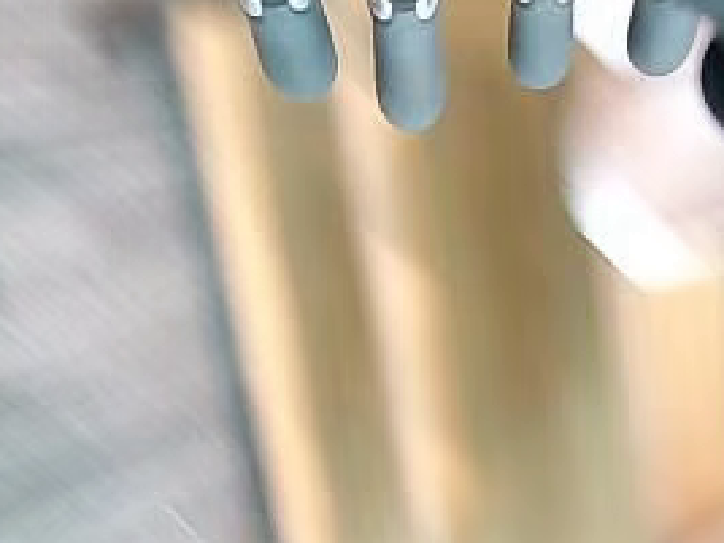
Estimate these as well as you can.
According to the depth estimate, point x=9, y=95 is fifty-nine centimetres from the camera.
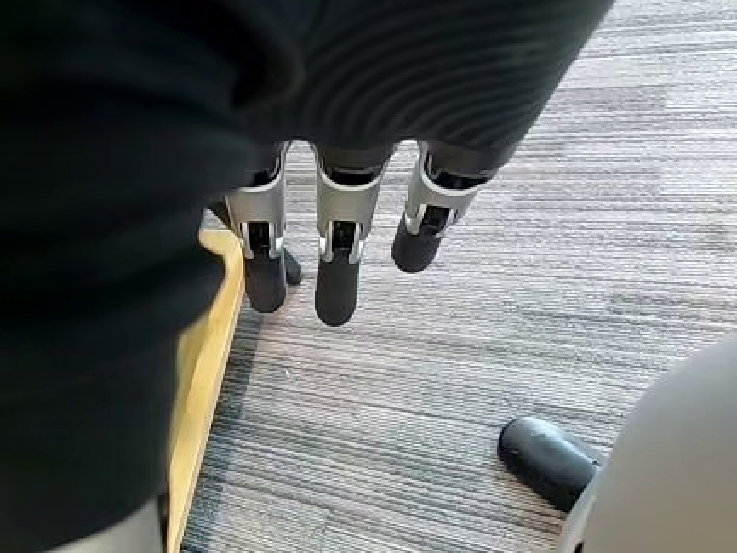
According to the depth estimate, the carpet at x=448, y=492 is fifty-three centimetres from the camera.
